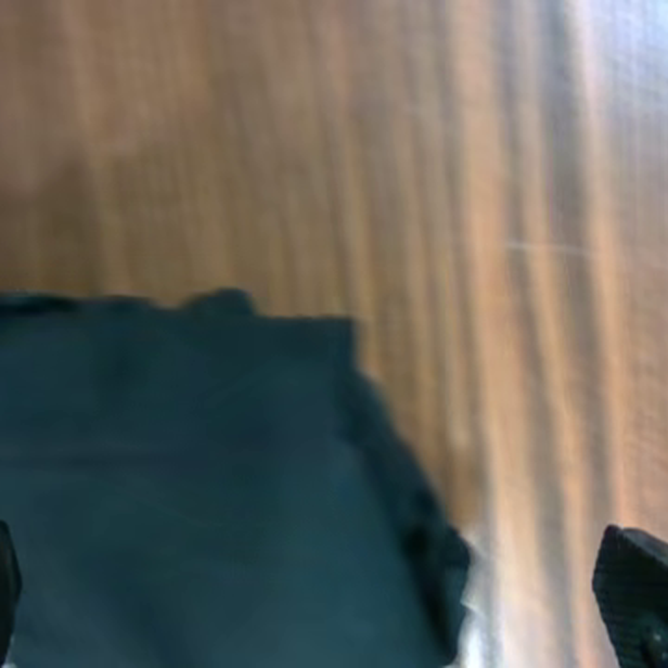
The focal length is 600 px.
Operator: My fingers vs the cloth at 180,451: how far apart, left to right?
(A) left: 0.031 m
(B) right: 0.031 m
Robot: A
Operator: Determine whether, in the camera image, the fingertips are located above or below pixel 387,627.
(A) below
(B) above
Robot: B
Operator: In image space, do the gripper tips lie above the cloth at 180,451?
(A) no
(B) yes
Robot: A
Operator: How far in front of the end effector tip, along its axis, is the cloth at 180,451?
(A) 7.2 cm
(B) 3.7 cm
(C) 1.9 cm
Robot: B
